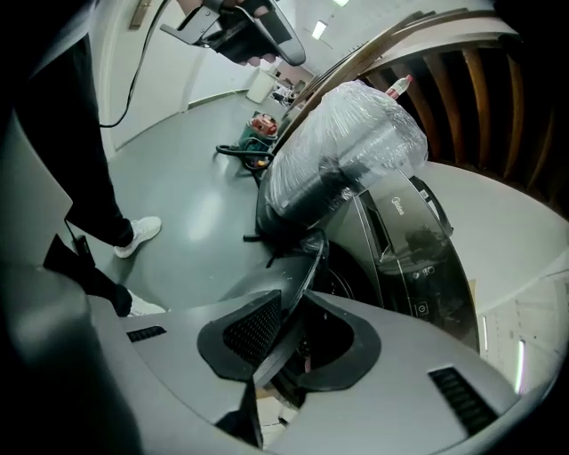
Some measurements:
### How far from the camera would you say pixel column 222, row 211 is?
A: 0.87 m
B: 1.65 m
A

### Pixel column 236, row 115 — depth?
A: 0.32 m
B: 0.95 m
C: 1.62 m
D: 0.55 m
C

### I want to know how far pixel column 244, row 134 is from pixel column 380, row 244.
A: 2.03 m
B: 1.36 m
B

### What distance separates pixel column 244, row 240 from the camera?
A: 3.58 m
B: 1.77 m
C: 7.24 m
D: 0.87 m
D

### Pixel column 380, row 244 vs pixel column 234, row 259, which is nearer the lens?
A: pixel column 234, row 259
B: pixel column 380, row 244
B

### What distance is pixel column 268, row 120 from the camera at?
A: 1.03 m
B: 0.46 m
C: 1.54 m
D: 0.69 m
A

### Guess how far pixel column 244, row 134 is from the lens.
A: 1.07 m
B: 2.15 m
A

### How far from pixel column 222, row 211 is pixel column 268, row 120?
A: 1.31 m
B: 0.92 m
B

